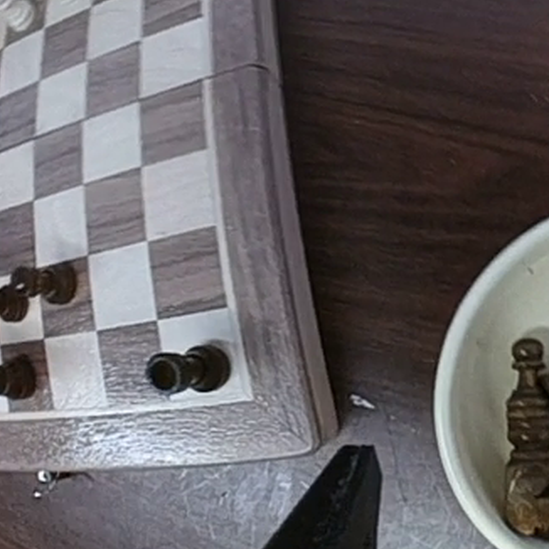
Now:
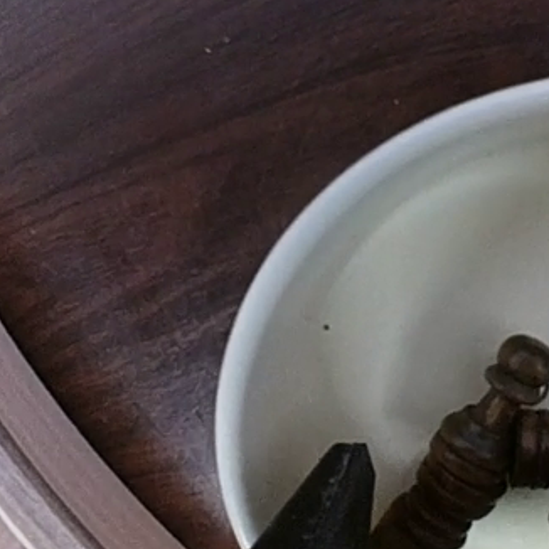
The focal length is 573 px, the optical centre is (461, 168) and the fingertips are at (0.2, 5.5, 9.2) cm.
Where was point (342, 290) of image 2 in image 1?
out of view
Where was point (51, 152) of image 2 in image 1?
[399, 86]
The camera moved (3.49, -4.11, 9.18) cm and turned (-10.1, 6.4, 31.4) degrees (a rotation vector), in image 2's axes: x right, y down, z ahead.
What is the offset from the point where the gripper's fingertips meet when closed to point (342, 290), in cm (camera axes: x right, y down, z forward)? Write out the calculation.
Same point in image 1: out of view, so can't triangulate
Depth ~ 10.7 cm
Right of the camera = (x - centre x) * depth / focal length = (342 - 461) * 10.7 / 573 = -2.2 cm
Down from the camera = (y - centre y) * depth / focal length = (290 - 168) * 10.7 / 573 = 2.3 cm
From the fingertips = (right, down, depth) - fingertips = (-2.2, 2.3, 10.7) - (0.2, 5.5, 9.2) = (-2.4, -3.2, 1.5) cm
Between the fingers? no
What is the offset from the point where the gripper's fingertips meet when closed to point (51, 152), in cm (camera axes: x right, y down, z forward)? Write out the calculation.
Same point in image 1: (399, 86)
Lens distortion: too large to triangulate
Depth ~ 12.3 cm
Right of the camera ~ -10.7 cm
Down from the camera ~ -0.4 cm
From the fingertips = (right, down, depth) - fingertips = (-10.7, -0.4, 12.3) - (0.2, 5.5, 9.2) = (-10.9, -5.9, 3.1) cm
Between the fingers? no
